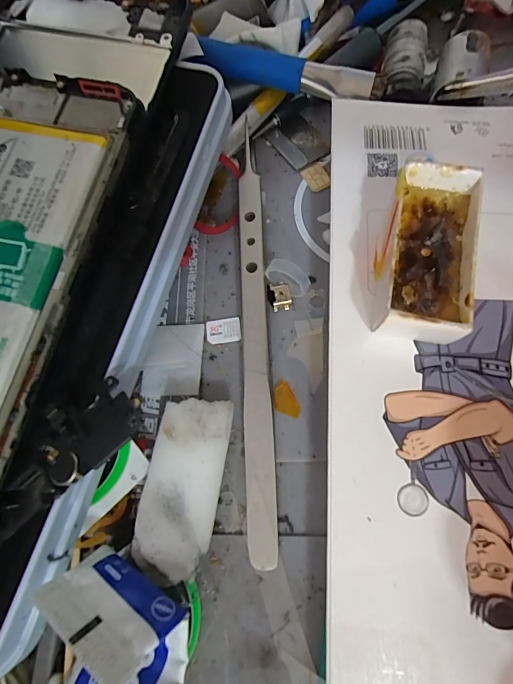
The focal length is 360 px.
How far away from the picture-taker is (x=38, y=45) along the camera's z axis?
0.445ft

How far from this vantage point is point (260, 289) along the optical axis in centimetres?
12.3

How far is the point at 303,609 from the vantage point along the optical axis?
96 millimetres

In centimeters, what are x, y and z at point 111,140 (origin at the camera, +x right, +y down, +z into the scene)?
(-4.4, -6.1, 10.7)

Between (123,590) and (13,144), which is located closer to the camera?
(123,590)

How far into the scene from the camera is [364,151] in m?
0.125

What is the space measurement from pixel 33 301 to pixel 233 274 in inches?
2.67

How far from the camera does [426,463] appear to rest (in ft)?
0.307

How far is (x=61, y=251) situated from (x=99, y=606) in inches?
3.47

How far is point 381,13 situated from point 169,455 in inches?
8.31

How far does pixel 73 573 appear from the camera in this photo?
3.38 inches

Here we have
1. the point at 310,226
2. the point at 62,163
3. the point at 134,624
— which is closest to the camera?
the point at 134,624

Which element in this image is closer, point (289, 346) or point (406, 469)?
point (406, 469)

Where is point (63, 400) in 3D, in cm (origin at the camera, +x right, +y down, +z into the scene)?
(-5.0, 1.5, 9.3)

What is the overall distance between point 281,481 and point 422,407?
0.046 metres

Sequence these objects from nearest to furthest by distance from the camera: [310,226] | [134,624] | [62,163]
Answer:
[134,624], [62,163], [310,226]

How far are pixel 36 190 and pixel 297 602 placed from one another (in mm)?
136

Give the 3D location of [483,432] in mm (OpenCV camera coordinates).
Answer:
(60, 24, 95)

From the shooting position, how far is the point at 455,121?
0.423 ft

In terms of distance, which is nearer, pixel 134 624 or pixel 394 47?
pixel 134 624

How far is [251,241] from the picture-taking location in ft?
0.416

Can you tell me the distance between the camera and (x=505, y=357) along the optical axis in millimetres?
101

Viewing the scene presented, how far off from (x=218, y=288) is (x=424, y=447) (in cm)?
8.7
